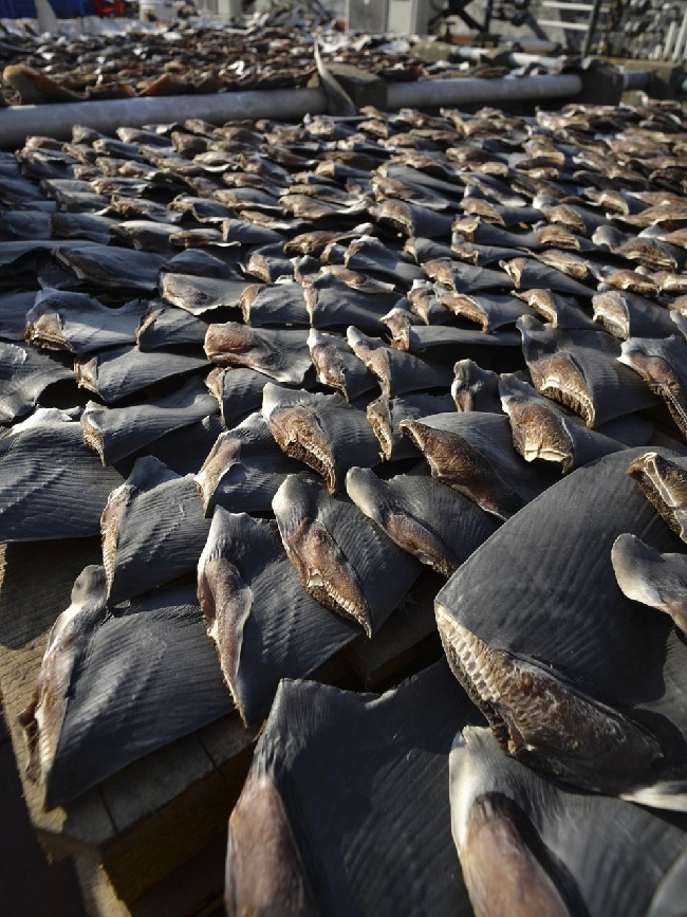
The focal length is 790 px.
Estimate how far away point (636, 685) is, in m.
0.752
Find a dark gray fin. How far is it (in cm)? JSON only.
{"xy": [122, 683], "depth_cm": 75.8}
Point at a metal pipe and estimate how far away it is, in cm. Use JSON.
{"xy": [480, 90], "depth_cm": 381.9}
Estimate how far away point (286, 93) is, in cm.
325.9
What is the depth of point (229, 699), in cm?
76.2
